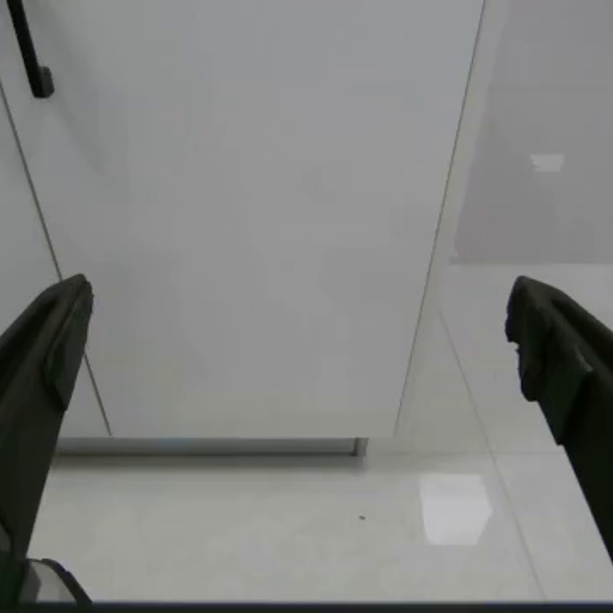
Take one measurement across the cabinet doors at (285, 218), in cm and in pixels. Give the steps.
True size ≈ 37.2 cm
Endpoints: (45, 218), (438, 218)
Apparent size = 438 - 45 = 393 px
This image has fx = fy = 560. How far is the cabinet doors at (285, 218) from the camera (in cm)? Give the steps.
Distance from the camera = focal length * true size / apparent size = 560 * 37.2 / 393 = 53.0 cm
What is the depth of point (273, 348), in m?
0.630
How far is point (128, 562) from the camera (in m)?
0.729
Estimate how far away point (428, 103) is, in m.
0.444
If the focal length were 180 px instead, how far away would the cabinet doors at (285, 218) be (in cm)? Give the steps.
Distance from the camera = focal length * true size / apparent size = 180 * 37.2 / 393 = 17.0 cm
